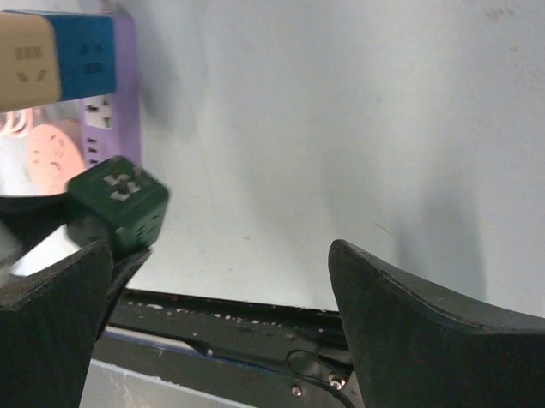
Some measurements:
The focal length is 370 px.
Prompt: Once the picture is rotated 180 degrees, which would have the smaller top-origin y pixel value, the dark green plug cube at (119, 198) or the purple power strip?
Response: The dark green plug cube

Prompt: Does the purple power strip lie within pixel columns 0 to width / 2?
Response: Yes

Prompt: Which side of the purple power strip is its near side to the gripper, left or right, as the camera sees it?
Response: Right

